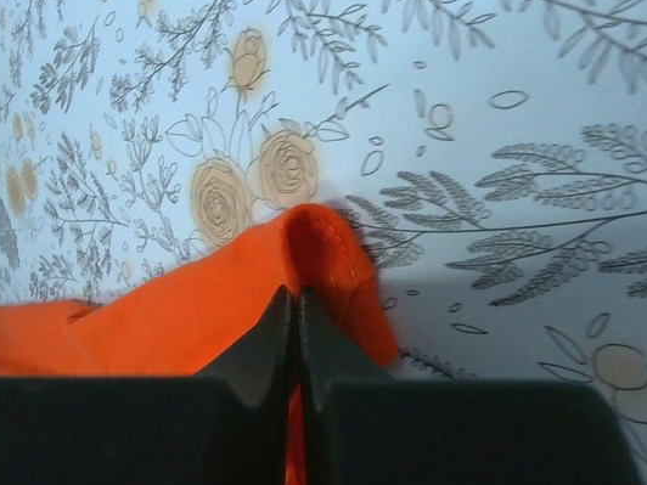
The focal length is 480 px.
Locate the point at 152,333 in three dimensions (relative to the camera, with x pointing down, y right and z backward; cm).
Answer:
(4.2, -7.9, -21.6)

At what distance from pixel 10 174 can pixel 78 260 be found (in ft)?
0.412

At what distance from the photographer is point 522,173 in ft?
0.352

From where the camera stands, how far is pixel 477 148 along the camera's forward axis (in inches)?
4.45

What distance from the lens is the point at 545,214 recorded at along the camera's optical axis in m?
0.106

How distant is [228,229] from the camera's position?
183 millimetres

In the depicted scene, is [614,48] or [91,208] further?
[91,208]

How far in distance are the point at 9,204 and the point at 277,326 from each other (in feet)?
1.189

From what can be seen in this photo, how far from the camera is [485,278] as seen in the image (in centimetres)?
11.8

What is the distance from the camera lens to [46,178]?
0.302m

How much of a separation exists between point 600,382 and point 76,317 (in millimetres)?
283

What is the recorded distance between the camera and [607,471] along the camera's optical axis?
3.1cm

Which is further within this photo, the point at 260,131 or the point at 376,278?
the point at 260,131

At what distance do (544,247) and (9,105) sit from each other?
0.364 m

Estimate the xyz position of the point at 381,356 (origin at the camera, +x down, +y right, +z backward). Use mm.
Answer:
(33, 17, -140)

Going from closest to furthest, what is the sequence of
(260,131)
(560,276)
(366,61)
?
(560,276)
(366,61)
(260,131)

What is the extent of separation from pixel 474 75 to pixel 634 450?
0.095 m

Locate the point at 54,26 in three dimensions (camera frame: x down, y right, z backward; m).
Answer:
(-0.120, -0.149, -0.253)

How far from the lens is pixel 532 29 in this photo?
10.0cm

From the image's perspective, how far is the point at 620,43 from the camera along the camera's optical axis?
9.1 centimetres

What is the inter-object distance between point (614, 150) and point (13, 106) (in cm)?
36.4

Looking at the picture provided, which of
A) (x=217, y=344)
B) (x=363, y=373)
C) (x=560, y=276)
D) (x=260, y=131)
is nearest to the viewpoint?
(x=363, y=373)
